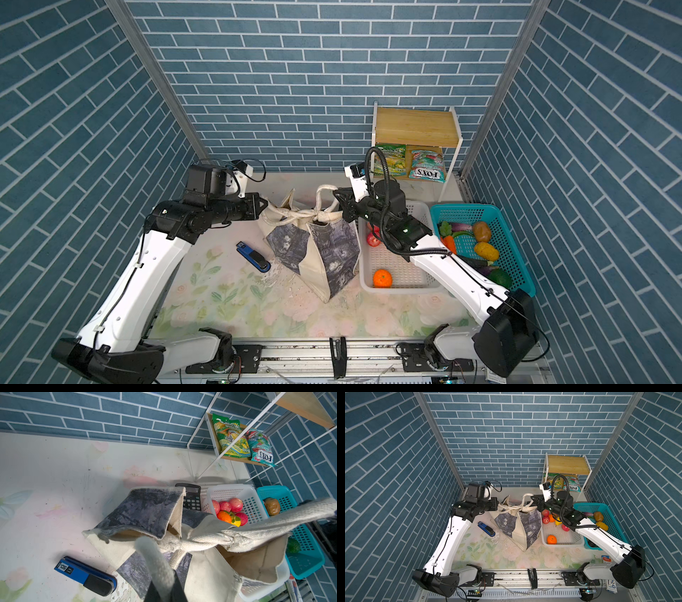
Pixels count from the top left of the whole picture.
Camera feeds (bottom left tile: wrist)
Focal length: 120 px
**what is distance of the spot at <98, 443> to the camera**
18.2 in.

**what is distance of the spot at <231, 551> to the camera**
7.8 in.

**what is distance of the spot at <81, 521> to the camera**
14.2 in.

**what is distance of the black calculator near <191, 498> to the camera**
19.0 in.

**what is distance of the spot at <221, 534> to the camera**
7.6 in.

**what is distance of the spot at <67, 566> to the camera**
11.2 in.

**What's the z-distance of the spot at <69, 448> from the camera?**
16.6 in.

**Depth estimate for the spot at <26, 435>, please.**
15.5 in.

